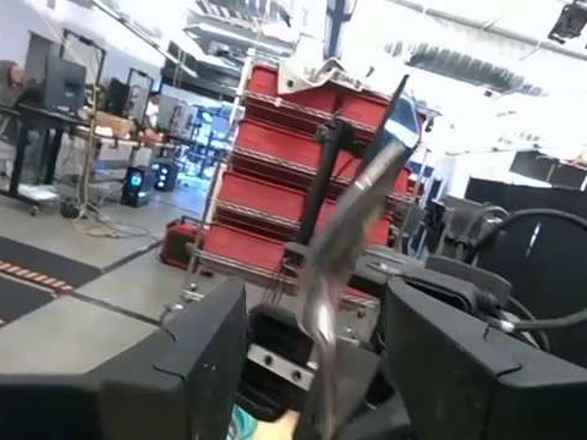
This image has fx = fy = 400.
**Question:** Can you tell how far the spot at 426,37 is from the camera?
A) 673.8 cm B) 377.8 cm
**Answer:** B) 377.8 cm

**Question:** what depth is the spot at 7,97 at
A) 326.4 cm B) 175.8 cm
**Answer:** A) 326.4 cm

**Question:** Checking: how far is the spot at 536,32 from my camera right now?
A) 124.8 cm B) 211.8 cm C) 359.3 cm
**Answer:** C) 359.3 cm

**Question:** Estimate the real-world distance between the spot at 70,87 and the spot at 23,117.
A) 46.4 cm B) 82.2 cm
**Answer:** A) 46.4 cm

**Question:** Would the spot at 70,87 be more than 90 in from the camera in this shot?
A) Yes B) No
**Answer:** A) Yes

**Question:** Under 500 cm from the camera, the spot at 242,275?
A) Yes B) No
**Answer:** A) Yes

